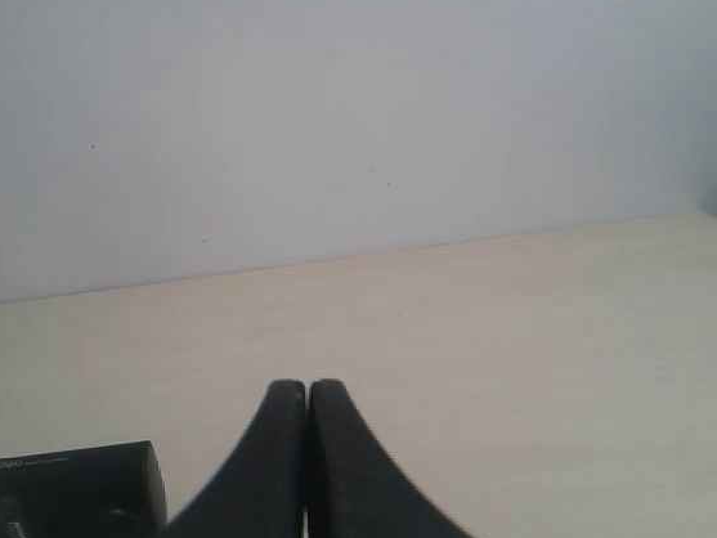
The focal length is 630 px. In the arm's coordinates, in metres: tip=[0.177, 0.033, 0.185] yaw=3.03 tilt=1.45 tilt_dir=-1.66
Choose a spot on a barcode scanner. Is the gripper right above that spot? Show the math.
Barcode scanner: pixel (71, 510)
Where the gripper would land: below the picture
Offset right in the picture ≈ -0.152 m
Offset up in the picture ≈ 0.150 m
Picture right, in the arm's axes = (cos(yaw), sin(yaw)) = (cos(3.03), sin(3.03)) = (-0.994, 0.111)
Picture up, in the arm's axes = (-sin(yaw), cos(yaw)) = (-0.111, -0.994)
Move = offset right * picture right + offset up * picture up = -0.152 * (-0.994, 0.111) + 0.150 * (-0.111, -0.994) = (0.134, -0.166) m
New position = tip + move = (0.177, 0.033) + (0.134, -0.166) = (0.311, -0.133) m
Distance to move = sqrt(0.134^2 + (-0.166)^2) = 0.213 m
Lined up (within 0.02 m)? 0.213 >= 0.02, so no
